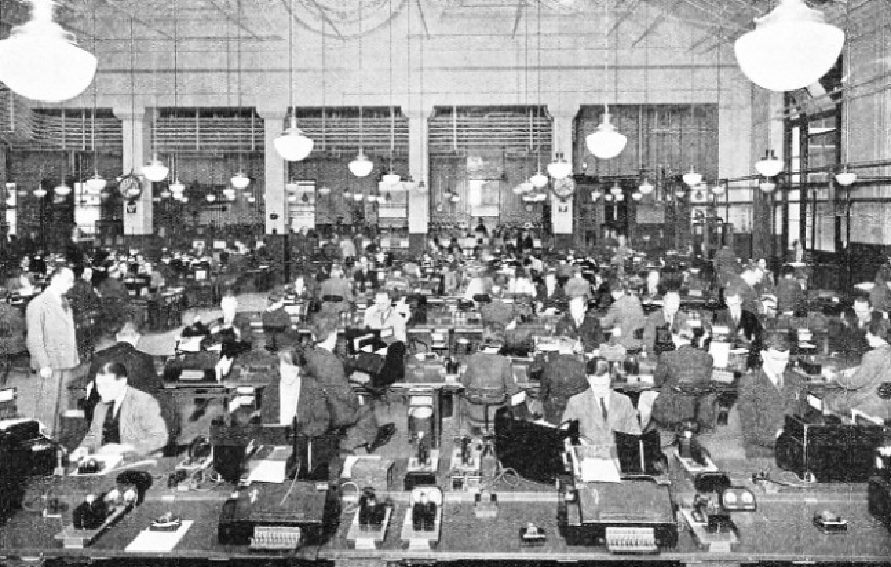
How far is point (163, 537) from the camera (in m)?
4.094
